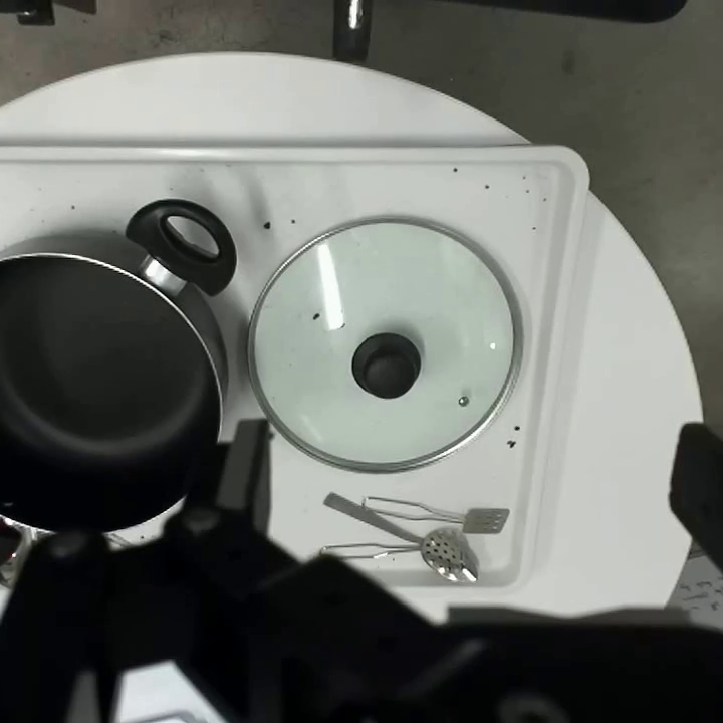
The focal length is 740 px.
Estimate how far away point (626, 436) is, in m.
0.709
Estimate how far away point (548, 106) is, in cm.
139.5
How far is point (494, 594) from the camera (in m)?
0.781
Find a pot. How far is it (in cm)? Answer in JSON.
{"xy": [63, 349], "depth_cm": 68.1}
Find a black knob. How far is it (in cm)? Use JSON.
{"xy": [385, 359], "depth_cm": 63.6}
